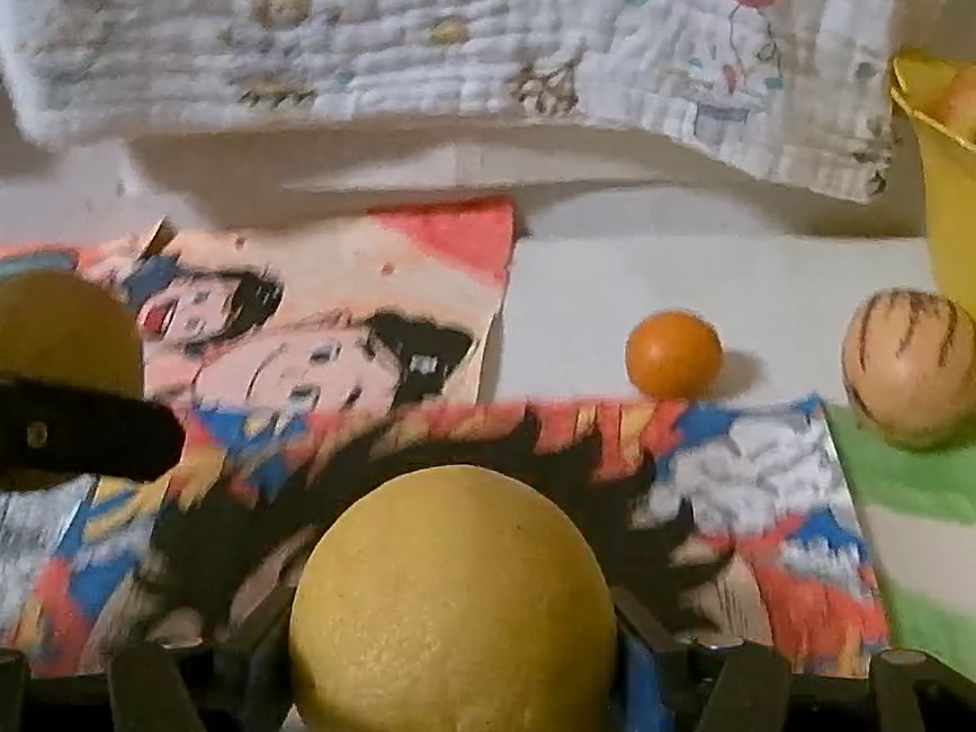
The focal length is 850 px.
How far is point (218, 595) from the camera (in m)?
0.253
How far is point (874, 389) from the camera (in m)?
0.252
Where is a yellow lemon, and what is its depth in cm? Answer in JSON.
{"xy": [450, 615], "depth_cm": 10.5}
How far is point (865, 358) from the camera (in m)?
0.255
